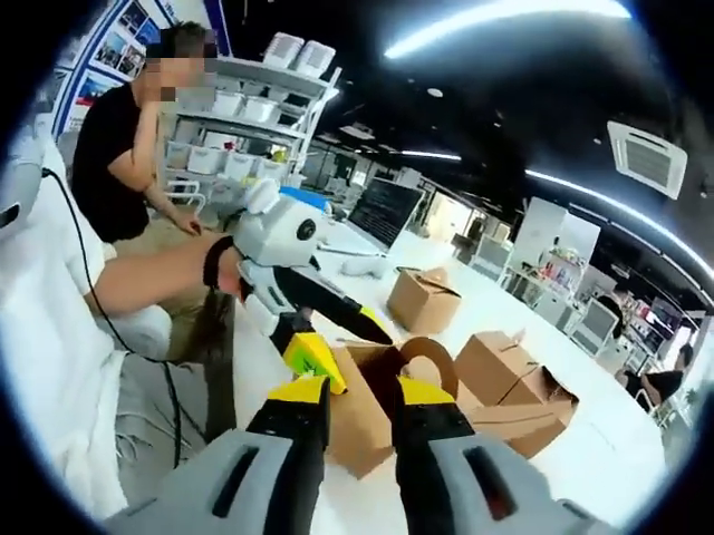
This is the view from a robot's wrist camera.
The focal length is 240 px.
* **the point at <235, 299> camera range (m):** 0.3
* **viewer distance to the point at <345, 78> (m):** 2.8
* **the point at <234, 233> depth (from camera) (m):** 0.2
